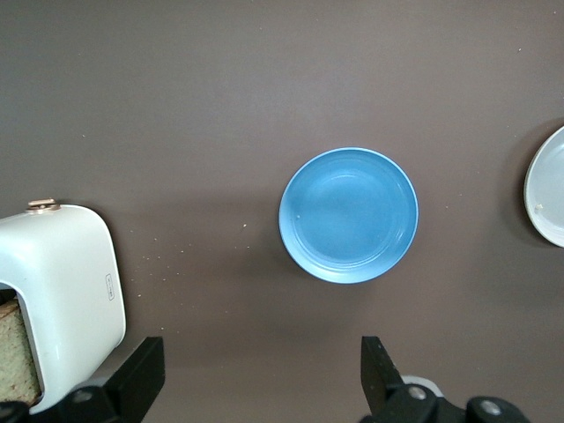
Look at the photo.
If this photo were mirrored left to right, would the toaster end up on the right half? Return JSON.
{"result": "yes"}

If the photo were mistakenly rotated 180 degrees and then flipped left-to-right, which side of centre would the toaster be on, left or right? Return JSON.
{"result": "left"}

